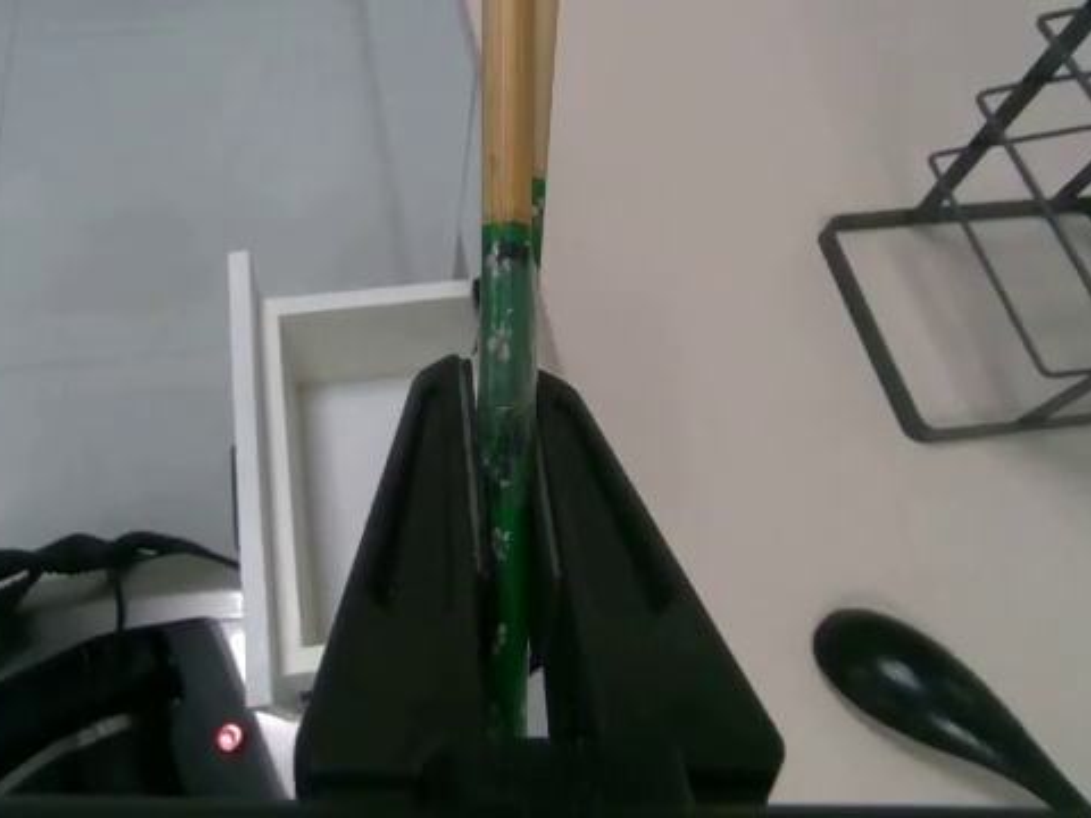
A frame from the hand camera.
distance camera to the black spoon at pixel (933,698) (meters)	0.27
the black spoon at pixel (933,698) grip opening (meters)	0.03
